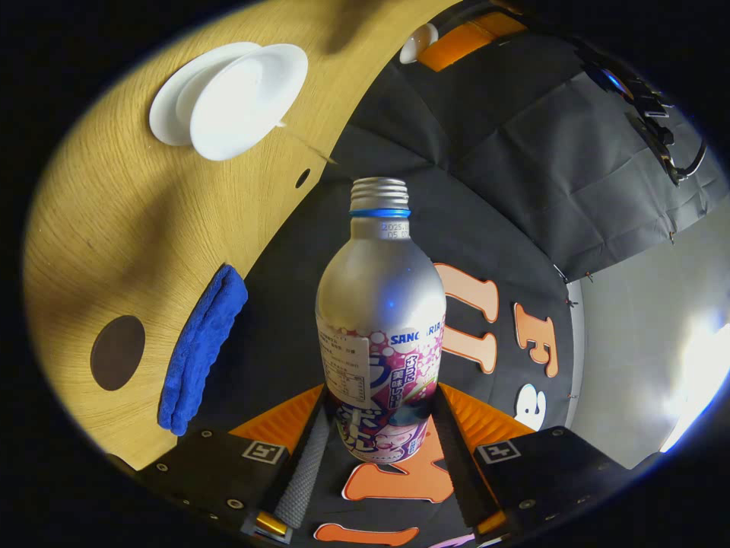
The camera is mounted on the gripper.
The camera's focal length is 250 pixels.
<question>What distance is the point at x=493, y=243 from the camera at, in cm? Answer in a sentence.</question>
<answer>From where the picture was taken, the point at x=493, y=243 is about 68.9 cm away.</answer>
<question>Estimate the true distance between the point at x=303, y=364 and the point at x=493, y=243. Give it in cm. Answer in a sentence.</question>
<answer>The point at x=303, y=364 and the point at x=493, y=243 are 66.8 cm apart.</answer>
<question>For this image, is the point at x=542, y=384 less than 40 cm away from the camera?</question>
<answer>no</answer>
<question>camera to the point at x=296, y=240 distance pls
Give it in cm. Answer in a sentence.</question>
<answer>The camera sees the point at x=296, y=240 at a depth of 53.5 cm.</answer>
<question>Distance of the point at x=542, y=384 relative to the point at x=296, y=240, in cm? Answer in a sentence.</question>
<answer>The actual distance between the point at x=296, y=240 and the point at x=542, y=384 is close to 92.9 cm.</answer>
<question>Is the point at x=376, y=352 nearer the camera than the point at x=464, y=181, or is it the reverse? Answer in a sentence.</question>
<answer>Of the two, the point at x=376, y=352 and the point at x=464, y=181, the one nearest the camera is the point at x=376, y=352.</answer>
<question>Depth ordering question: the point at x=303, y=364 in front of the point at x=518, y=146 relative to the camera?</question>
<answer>yes</answer>
